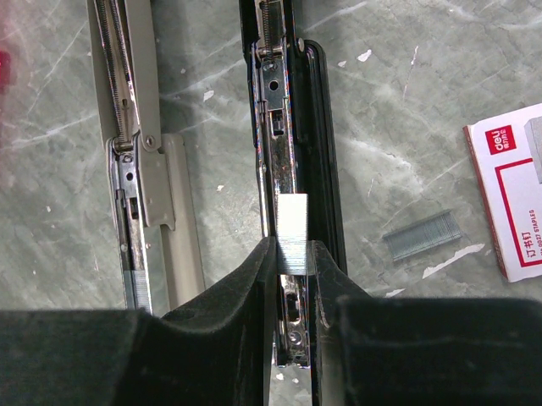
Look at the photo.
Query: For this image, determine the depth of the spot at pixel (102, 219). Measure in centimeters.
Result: About 23.0 centimeters
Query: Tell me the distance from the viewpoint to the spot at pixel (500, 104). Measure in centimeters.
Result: About 14.7 centimeters
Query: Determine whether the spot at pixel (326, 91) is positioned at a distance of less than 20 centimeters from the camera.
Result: Yes
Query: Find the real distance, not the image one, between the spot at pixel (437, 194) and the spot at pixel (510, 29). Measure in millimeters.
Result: About 75 millimeters
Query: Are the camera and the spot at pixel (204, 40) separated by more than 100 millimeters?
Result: Yes
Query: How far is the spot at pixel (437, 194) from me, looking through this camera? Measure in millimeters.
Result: About 160 millimeters
